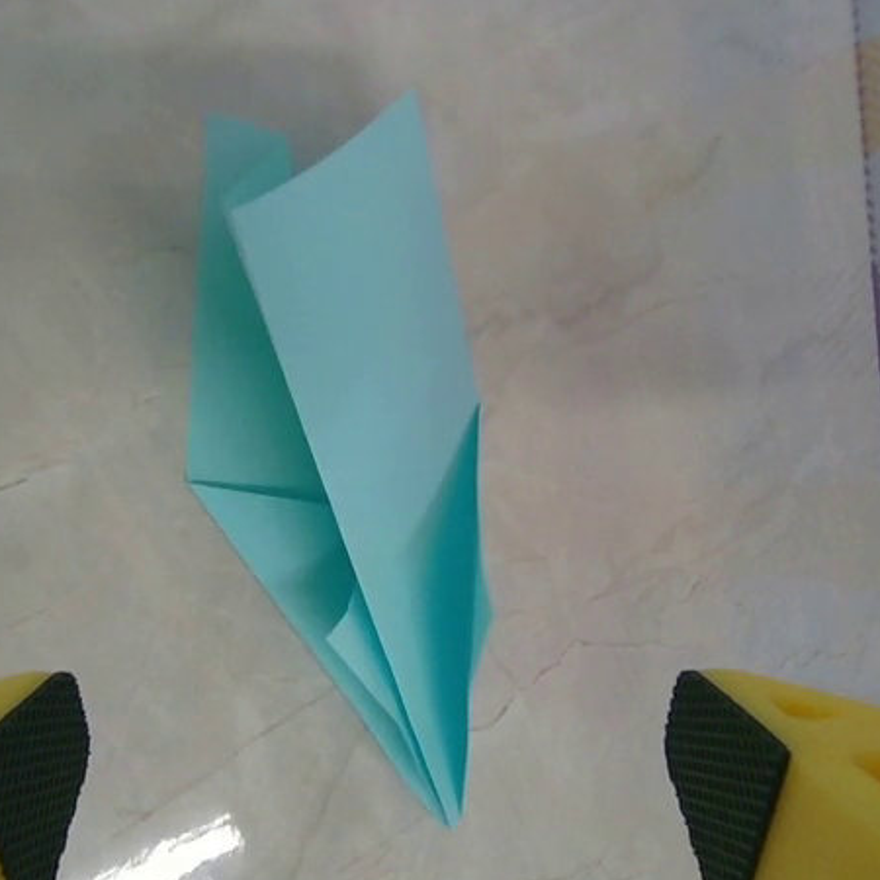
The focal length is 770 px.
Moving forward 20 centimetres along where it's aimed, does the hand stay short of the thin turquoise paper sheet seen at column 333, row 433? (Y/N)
N
